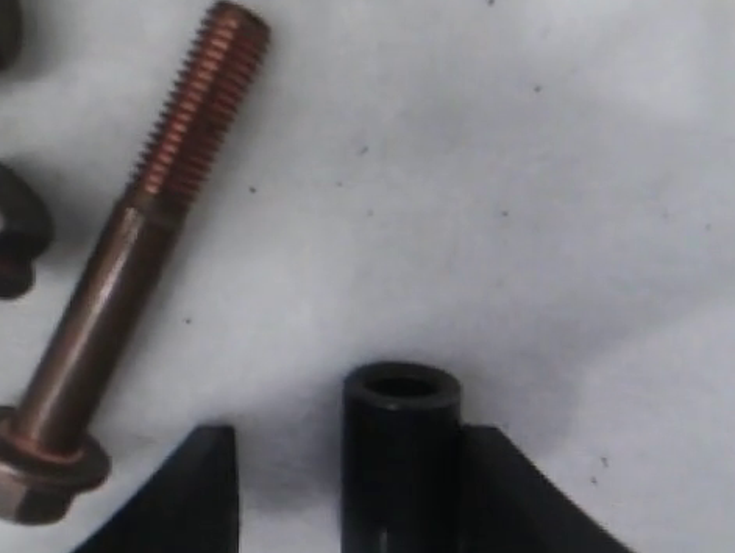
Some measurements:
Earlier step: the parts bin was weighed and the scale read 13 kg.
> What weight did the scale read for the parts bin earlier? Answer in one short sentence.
The scale read 13 kg.
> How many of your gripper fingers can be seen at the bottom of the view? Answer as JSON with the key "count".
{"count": 2}
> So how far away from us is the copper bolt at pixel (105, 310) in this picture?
9.5cm
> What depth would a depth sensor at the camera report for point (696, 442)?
12.7cm
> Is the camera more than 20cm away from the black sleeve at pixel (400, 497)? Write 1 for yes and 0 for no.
0
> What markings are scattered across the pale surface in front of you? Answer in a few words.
Small dark specks
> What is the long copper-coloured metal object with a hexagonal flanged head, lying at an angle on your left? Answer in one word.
Bolt
